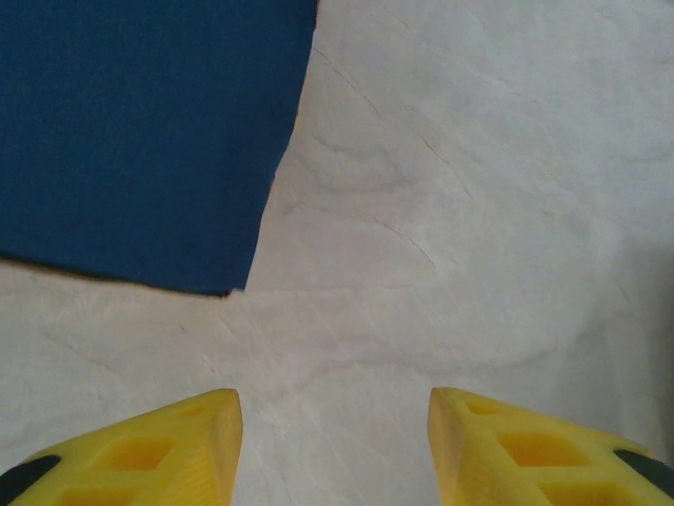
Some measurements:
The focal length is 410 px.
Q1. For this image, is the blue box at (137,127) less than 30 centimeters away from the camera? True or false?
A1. true

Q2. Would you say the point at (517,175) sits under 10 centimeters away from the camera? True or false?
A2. false

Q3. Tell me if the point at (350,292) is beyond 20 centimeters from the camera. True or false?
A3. true

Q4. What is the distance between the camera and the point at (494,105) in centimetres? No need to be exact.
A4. 29

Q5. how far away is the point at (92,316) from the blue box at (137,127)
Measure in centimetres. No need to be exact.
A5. 10

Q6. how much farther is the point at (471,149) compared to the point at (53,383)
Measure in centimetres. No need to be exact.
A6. 8

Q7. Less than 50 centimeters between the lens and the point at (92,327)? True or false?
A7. true

